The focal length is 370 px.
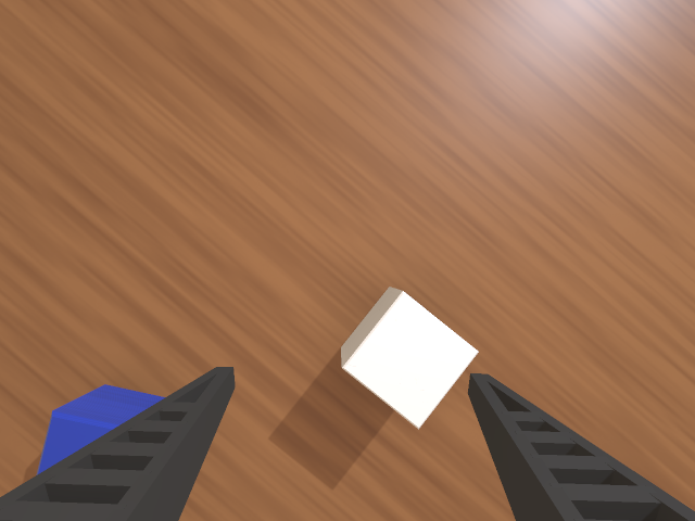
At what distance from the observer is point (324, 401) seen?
183 millimetres

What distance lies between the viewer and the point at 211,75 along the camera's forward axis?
18.5cm

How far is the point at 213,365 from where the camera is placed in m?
0.181

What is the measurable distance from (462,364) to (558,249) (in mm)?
89

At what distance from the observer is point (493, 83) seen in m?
0.189

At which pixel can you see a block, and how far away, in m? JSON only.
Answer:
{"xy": [405, 356], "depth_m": 0.145}

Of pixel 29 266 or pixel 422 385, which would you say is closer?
pixel 422 385

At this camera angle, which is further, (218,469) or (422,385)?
(218,469)

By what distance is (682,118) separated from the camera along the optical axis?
0.192m

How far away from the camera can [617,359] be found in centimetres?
18.8

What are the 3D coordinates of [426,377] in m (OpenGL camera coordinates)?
(0.031, -0.046, -0.145)

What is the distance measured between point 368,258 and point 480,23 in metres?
0.135

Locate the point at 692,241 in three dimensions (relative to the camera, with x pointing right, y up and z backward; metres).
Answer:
(0.178, 0.010, -0.190)

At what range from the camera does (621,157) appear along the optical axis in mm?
190

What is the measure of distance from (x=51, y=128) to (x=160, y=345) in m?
0.120

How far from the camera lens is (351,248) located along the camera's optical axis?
0.185m

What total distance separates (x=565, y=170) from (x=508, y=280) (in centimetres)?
6.4
